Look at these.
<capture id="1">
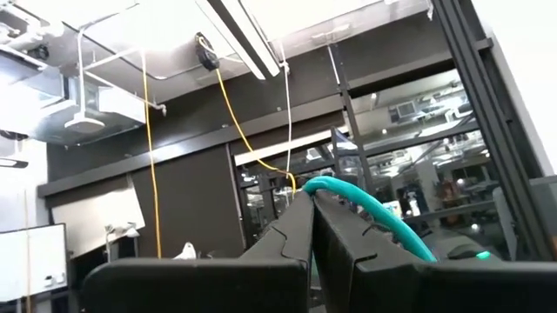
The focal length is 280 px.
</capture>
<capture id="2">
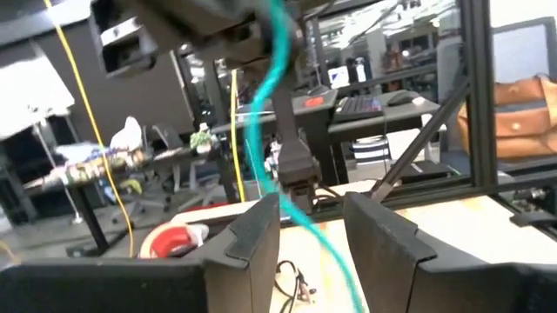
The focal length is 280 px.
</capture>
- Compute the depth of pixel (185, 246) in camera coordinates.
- 1.5 ft
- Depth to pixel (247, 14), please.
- 0.6 ft
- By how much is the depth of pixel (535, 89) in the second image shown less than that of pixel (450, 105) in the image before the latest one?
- 7.6 ft
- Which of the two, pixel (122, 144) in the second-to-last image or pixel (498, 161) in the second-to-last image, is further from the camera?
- pixel (122, 144) in the second-to-last image
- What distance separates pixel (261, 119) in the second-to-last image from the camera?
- 12.0 ft
